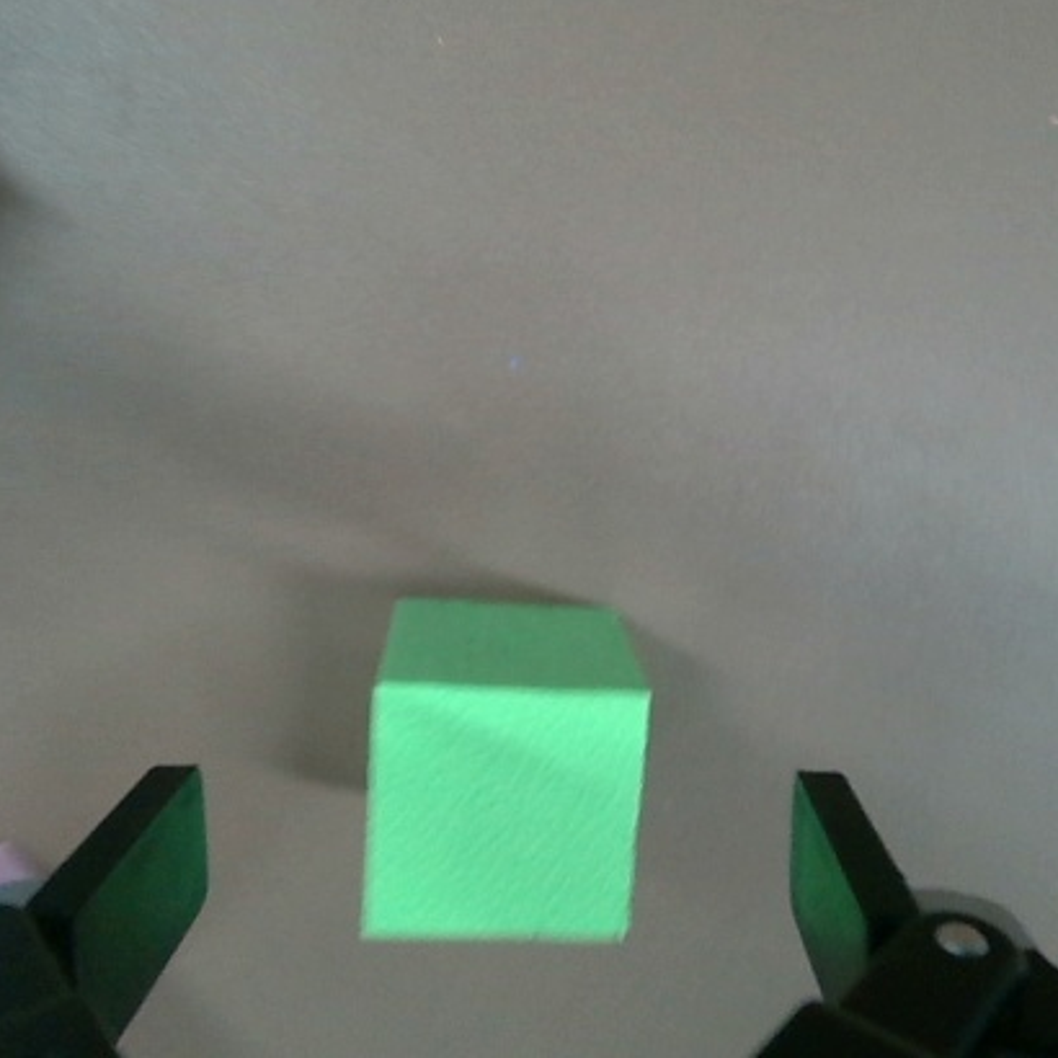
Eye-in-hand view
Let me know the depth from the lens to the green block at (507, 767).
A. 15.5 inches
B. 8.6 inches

B

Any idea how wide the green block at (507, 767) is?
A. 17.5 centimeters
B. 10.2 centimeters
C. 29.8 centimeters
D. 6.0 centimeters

D

